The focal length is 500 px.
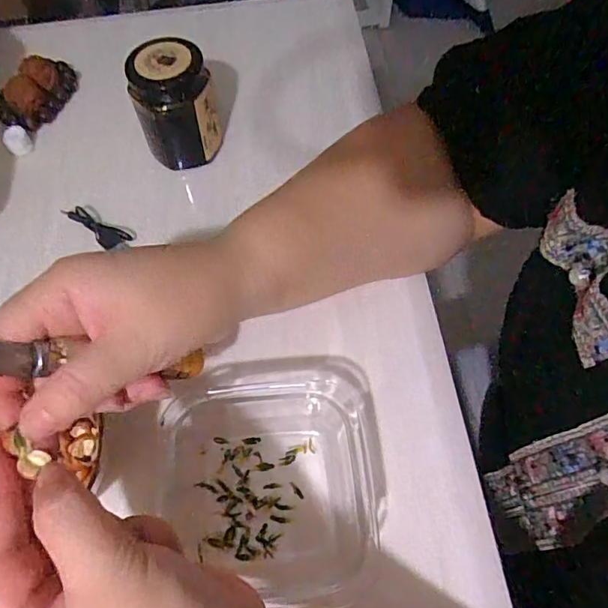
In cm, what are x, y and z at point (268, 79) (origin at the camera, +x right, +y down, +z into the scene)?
(-3.5, -22.0, 50.1)

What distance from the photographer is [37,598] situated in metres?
0.175

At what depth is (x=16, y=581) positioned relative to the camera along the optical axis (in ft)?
0.580

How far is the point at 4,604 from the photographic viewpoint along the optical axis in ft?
0.566

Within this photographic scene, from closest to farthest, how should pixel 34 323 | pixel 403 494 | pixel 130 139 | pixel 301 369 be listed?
1. pixel 34 323
2. pixel 403 494
3. pixel 301 369
4. pixel 130 139

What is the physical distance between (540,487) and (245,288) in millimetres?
271

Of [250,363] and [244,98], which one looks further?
[244,98]

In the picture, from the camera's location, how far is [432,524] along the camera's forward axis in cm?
30.7

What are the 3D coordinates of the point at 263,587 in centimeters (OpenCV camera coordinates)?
(-2.3, 16.1, 28.0)

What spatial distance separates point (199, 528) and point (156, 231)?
237 millimetres

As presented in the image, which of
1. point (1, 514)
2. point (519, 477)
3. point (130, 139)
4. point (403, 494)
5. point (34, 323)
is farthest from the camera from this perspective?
point (130, 139)

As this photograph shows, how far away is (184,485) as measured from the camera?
1.004ft

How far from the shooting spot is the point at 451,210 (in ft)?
1.127

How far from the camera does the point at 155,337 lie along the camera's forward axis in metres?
0.223

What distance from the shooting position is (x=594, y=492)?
33.6cm

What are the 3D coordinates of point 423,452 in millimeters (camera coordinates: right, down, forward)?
(78, 98, 333)

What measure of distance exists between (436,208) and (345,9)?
1.085 ft

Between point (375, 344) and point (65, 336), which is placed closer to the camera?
point (65, 336)

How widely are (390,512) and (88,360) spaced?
0.665ft

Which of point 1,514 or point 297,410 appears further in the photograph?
point 297,410

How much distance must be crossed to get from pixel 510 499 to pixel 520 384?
115 millimetres

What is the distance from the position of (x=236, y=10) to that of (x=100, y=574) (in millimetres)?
561

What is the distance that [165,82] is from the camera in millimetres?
373
